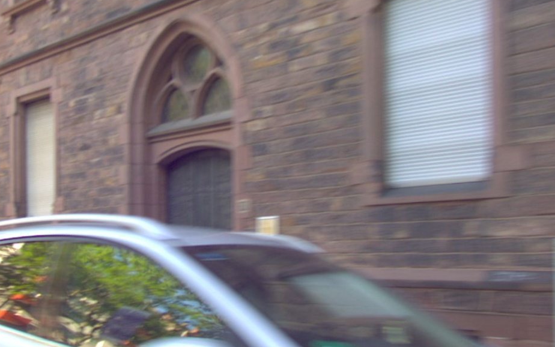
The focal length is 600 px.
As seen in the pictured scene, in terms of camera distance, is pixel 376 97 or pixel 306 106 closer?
pixel 376 97

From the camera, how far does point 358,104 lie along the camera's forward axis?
648 centimetres

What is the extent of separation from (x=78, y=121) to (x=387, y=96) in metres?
4.77

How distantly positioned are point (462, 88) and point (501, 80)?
1.51 feet

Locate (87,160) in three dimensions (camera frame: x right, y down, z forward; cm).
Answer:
(-282, -21, 870)

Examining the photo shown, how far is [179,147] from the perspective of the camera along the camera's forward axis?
8184mm

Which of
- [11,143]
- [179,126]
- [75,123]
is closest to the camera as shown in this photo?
[179,126]

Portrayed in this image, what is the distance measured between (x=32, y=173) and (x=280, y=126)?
505 cm

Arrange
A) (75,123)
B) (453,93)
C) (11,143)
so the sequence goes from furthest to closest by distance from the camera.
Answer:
(11,143), (75,123), (453,93)

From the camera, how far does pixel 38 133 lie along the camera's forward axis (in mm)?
9796

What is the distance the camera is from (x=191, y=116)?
8.24m

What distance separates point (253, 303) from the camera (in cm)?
340

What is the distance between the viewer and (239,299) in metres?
3.42

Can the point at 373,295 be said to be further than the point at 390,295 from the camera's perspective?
No

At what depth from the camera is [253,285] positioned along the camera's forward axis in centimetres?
343

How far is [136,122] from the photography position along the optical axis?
328 inches

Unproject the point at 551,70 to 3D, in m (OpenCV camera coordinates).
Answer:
(2.25, -0.81, 5.57)

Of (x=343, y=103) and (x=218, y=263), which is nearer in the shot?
(x=218, y=263)

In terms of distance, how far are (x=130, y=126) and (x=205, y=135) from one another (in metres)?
1.21

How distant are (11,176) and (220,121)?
4.36m

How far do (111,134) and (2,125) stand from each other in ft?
9.83

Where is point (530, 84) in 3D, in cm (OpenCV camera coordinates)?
(211, -71, 562)

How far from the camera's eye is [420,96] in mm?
6337
